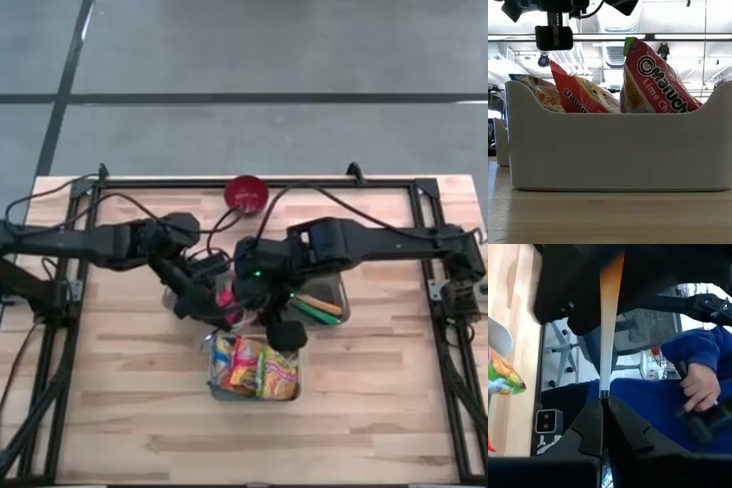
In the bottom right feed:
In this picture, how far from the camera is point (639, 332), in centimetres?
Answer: Maybe 208.9 centimetres.
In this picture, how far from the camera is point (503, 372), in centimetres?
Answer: Maybe 24.0 centimetres.
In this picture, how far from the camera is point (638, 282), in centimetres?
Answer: Maybe 11.3 centimetres.
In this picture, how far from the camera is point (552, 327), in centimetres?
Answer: Maybe 207.9 centimetres.
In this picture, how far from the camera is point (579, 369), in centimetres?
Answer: Maybe 252.0 centimetres.
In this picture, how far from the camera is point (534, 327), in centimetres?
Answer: Maybe 49.3 centimetres.
